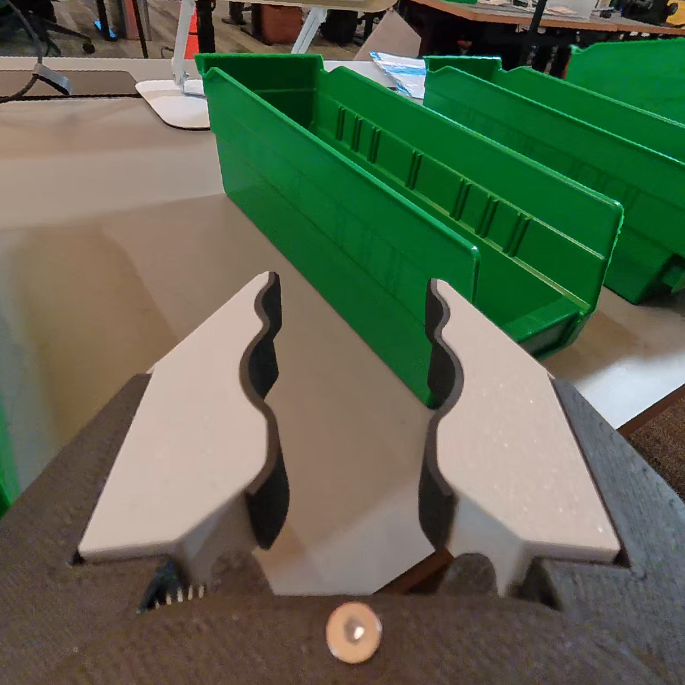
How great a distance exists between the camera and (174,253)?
0.32m

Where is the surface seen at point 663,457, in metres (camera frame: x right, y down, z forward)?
(0.827, 0.289, 1.144)

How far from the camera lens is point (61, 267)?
29.2 centimetres

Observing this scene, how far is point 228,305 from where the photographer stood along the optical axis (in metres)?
0.12

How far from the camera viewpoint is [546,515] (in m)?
0.07

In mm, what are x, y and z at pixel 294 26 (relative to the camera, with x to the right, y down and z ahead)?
(-423, -2947, 4116)

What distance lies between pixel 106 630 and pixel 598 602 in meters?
0.06

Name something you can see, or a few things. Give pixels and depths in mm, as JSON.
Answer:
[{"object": "standing bin", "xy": [348, 202], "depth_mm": 225}]

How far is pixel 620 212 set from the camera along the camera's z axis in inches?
8.22

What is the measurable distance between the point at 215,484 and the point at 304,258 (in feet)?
0.78

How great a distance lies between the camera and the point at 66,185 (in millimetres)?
366

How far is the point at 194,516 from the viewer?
0.224 ft

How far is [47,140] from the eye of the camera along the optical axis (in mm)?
421

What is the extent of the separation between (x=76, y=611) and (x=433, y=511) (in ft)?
0.17
